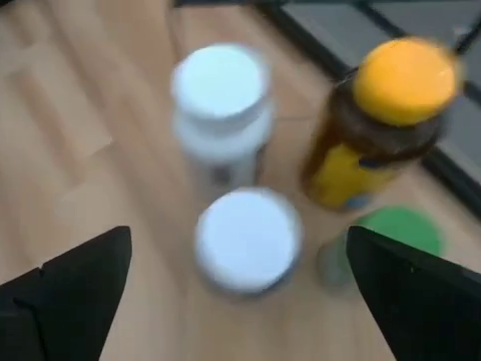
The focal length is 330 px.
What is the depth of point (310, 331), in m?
0.24
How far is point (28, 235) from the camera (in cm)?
33.8
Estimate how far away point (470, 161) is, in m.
0.33
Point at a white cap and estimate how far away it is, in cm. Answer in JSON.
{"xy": [249, 227], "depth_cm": 16.1}
